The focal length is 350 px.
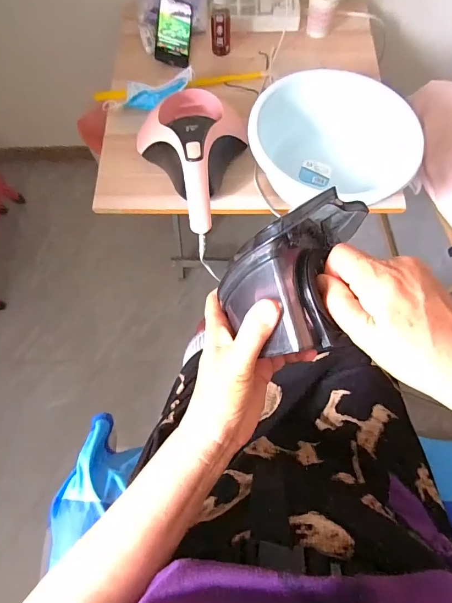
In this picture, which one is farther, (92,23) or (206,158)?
(92,23)

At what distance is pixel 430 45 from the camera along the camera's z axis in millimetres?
1078

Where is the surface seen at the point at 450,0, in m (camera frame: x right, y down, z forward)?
(0.627, -0.840, 0.988)

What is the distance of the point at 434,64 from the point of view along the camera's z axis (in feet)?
3.60

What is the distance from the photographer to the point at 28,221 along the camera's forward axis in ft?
4.36

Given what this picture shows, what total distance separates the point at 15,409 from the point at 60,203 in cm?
78.6

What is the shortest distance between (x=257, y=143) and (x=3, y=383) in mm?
1199

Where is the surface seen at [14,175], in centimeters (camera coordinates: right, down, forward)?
(-77.8, -46.4, 129.8)

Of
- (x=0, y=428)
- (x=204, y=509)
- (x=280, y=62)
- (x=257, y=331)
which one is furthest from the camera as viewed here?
(x=0, y=428)

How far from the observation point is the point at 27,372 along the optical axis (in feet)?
4.13

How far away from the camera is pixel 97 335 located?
1.26 metres

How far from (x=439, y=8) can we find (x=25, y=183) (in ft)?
4.79

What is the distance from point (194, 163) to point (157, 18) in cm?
51.1

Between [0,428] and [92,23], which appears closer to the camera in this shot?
[0,428]

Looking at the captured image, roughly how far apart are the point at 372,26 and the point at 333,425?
38.51 inches

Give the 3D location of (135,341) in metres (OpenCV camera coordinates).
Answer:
(-0.312, 0.138, 1.210)

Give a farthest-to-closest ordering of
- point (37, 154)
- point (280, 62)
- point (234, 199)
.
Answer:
1. point (37, 154)
2. point (280, 62)
3. point (234, 199)

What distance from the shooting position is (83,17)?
4.818 ft

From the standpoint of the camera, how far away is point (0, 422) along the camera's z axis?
3.901ft

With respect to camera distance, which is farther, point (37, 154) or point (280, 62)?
point (37, 154)

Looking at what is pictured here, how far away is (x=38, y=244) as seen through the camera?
133.4 cm

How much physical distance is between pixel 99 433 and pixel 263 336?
0.53m

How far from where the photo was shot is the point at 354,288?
0.24 meters
